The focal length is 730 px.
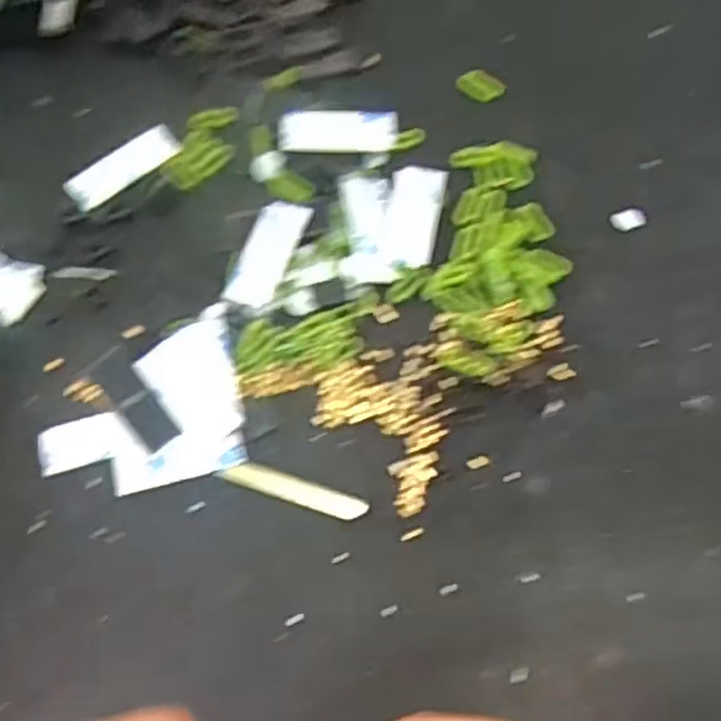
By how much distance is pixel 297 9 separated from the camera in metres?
0.378

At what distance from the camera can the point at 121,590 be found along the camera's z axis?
0.291 m

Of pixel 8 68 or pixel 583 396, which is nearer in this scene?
pixel 583 396

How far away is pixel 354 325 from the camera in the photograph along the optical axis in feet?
1.074

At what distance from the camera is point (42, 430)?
1.016 feet

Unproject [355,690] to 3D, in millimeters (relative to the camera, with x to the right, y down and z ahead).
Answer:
(-2, 127, 278)

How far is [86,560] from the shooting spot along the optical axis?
0.964 feet

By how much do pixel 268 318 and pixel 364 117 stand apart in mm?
109

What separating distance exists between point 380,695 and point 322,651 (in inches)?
1.08

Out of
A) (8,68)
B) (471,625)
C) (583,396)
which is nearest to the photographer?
(471,625)

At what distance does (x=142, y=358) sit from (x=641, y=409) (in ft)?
0.712

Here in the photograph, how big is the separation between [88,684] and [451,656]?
143mm

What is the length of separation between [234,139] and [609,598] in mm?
266

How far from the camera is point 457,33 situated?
1.266ft

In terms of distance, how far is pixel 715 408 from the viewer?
0.316m

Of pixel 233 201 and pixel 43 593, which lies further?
pixel 233 201

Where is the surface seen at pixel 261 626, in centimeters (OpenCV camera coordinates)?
(-3.9, 10.6, 28.7)

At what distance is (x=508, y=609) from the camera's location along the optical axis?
0.950ft

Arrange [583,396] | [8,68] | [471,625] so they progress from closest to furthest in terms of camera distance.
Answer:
[471,625]
[583,396]
[8,68]

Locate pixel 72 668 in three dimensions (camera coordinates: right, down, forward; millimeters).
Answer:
(-114, 122, 281)

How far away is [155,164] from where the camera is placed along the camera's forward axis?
13.94 inches

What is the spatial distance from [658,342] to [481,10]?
0.197 meters

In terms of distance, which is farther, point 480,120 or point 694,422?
point 480,120
